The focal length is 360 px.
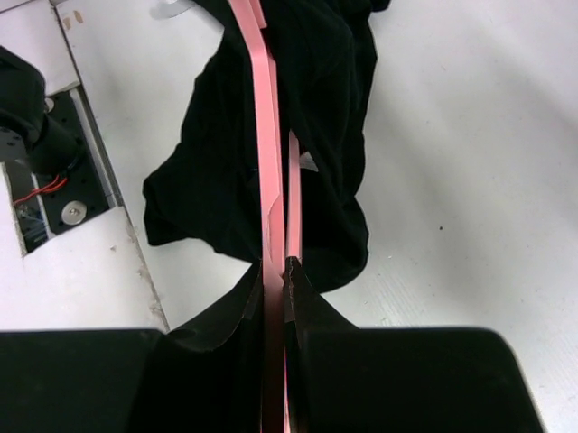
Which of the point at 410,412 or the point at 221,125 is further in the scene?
the point at 221,125

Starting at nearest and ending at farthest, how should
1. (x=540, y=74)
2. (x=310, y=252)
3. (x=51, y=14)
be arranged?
1. (x=310, y=252)
2. (x=540, y=74)
3. (x=51, y=14)

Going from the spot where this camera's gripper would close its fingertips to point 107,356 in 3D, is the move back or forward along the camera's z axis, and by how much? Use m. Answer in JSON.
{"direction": "back", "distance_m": 0.117}

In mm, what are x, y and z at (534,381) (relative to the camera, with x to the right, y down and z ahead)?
(223, 149, 323)

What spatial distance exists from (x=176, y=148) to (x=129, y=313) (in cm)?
19.6

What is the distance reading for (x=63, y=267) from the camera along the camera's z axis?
15.85 inches

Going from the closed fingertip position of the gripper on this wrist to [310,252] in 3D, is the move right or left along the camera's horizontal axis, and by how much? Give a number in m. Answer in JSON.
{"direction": "right", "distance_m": 0.024}

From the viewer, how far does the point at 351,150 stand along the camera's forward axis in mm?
395

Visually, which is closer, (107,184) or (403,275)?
(403,275)

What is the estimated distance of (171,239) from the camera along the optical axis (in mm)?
397

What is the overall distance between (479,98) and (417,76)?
0.253 feet

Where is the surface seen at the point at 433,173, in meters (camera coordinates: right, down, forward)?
(0.160, -0.051, 0.397)

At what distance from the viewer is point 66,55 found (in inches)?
19.97

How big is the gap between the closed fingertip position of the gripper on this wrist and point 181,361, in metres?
0.11

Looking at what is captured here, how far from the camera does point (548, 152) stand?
1.284 ft

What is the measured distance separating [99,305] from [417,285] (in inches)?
13.29

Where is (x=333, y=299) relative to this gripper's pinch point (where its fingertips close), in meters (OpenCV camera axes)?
(0.049, 0.063, 0.214)

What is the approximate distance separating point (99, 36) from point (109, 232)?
0.31 meters

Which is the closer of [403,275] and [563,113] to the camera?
[403,275]

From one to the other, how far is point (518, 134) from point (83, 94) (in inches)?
21.85

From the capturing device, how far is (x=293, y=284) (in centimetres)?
10.9

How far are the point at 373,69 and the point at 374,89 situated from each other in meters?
0.03

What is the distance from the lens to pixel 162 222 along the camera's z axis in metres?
0.40

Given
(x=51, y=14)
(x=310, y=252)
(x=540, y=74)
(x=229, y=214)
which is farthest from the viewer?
(x=51, y=14)

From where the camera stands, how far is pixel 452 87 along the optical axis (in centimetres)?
43.0

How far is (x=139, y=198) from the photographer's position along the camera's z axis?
1.390 feet

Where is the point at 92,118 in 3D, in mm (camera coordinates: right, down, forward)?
(-263, -133, 469)
